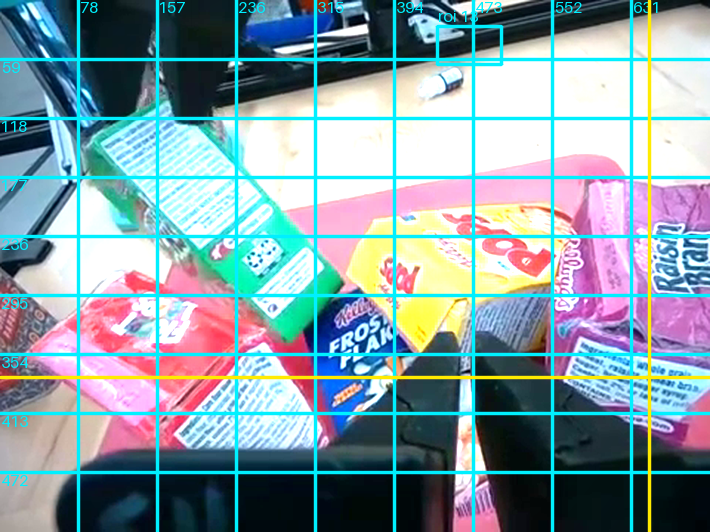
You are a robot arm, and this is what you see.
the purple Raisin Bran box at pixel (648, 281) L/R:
right
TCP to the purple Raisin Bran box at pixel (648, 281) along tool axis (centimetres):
2.7
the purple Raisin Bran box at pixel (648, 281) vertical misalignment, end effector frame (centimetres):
up by 0.6
